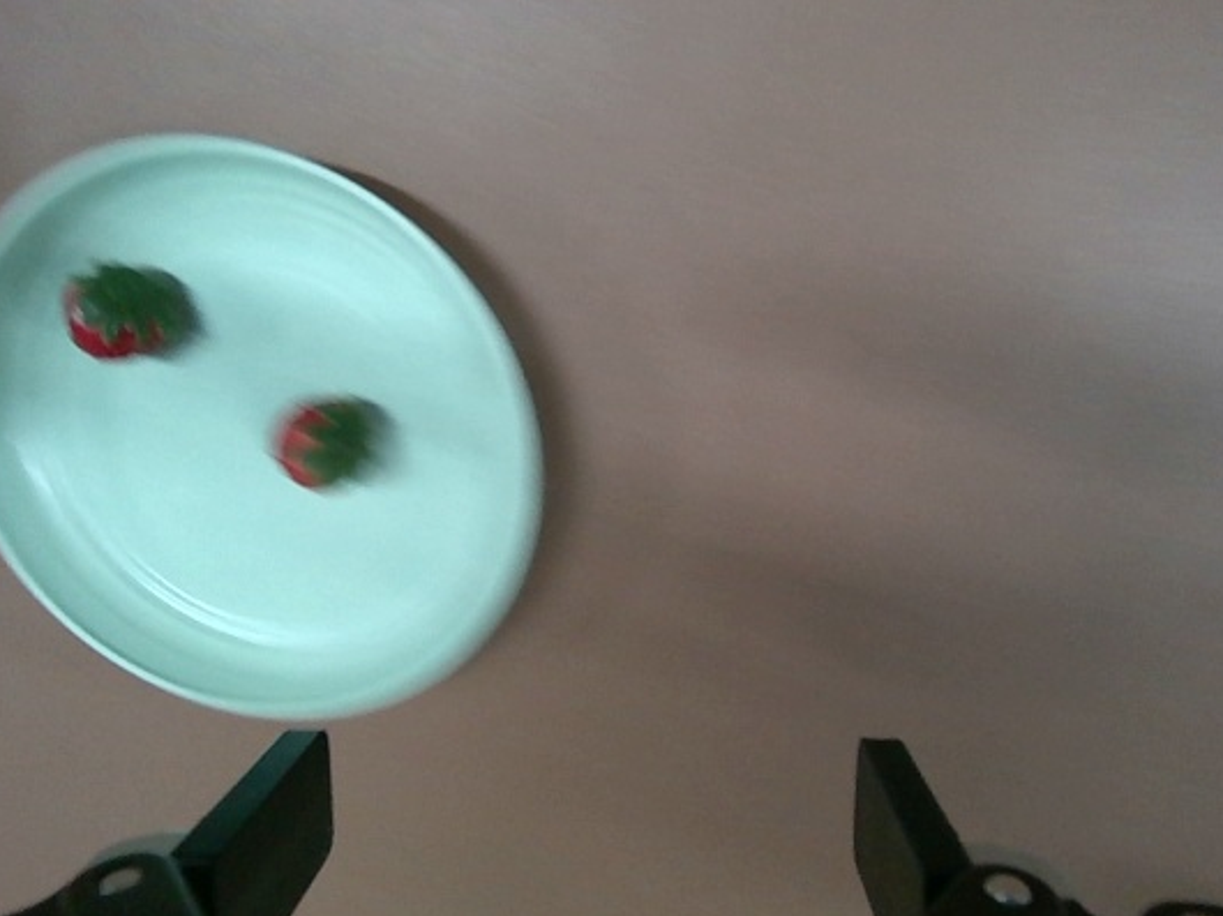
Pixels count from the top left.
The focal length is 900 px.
<question>Width across the mint-green plate, please. Measure in cm. Return JSON.</question>
<answer>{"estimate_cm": 20}</answer>
<question>In this picture, how far from the camera is the mint-green plate in cm? Return JSON.</question>
<answer>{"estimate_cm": 32}</answer>
<question>From where this photo was taken, how far away is the strawberry at pixel (123, 312) in cm? Return JSON.</question>
<answer>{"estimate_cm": 28}</answer>
